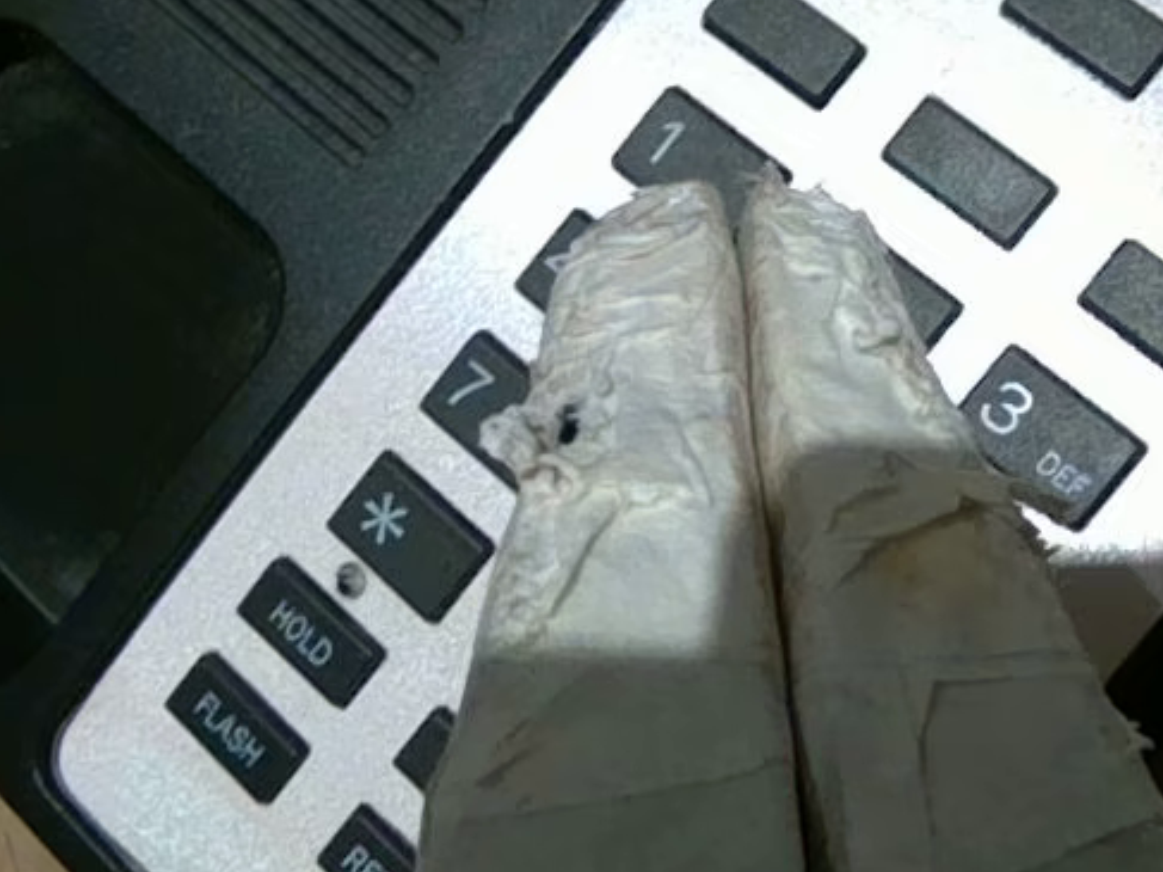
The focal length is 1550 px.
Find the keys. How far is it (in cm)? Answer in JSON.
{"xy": [977, 175], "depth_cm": 13.9}
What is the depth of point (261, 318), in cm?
16.4
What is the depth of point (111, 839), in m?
0.16
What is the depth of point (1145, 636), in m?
0.13
